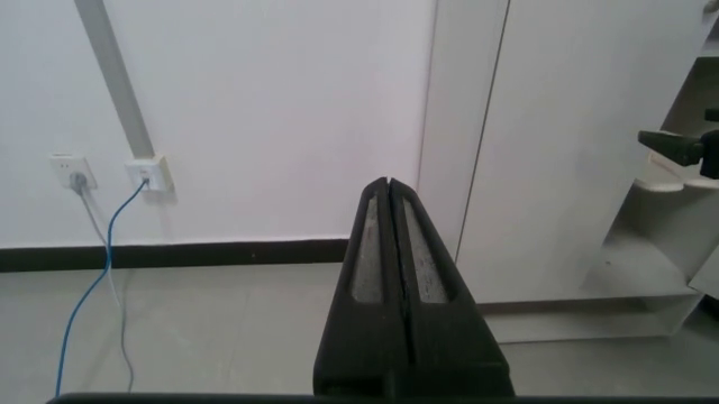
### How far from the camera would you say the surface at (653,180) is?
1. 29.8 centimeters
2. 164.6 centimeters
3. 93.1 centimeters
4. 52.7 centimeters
4.

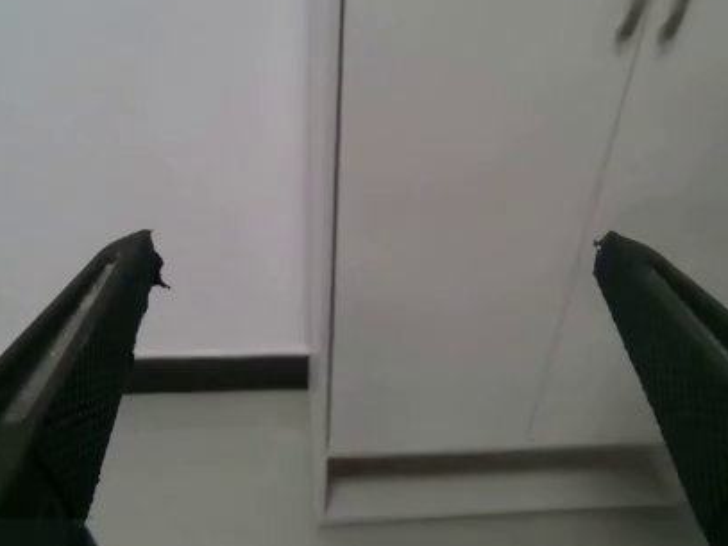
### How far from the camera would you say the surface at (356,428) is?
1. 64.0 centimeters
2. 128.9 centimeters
1.

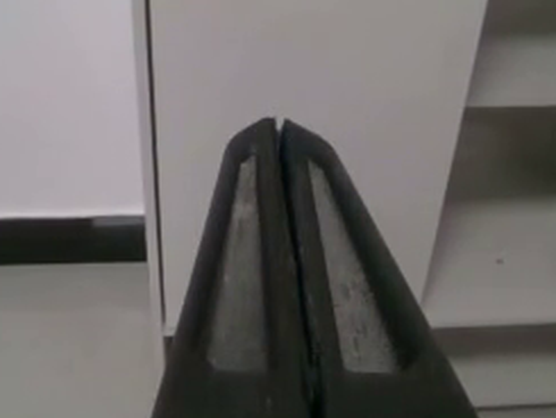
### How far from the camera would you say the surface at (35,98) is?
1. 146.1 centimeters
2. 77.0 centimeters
2.

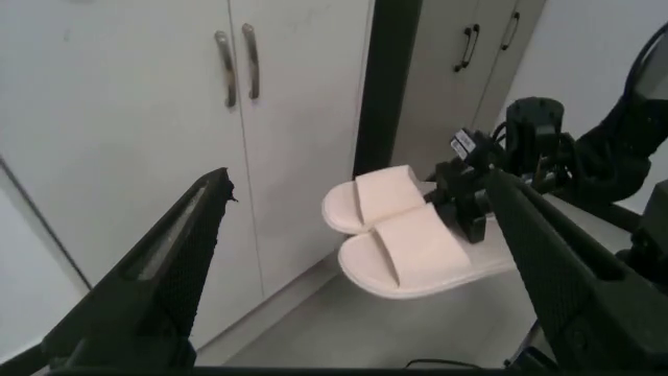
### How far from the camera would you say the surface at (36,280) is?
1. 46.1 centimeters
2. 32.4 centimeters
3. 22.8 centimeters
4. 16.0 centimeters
2.

